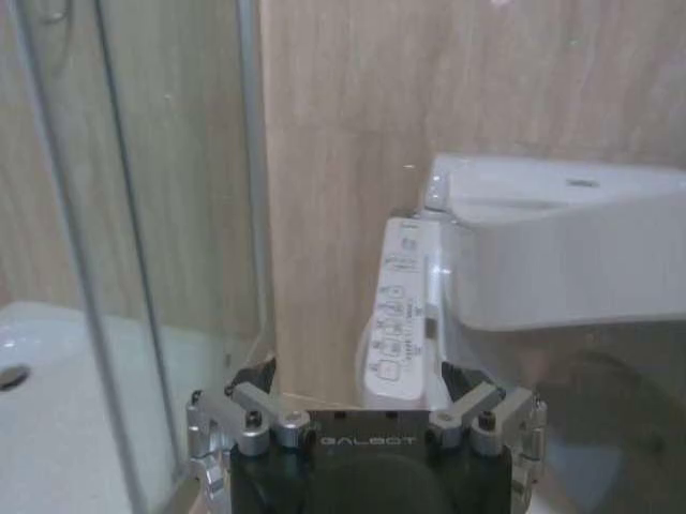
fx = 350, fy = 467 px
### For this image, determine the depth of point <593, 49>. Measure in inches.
26.4

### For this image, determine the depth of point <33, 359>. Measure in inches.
37.8

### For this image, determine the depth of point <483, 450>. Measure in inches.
4.9

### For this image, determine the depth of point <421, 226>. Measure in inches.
23.6

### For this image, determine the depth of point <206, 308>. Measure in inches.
30.2

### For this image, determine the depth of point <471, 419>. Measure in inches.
5.4

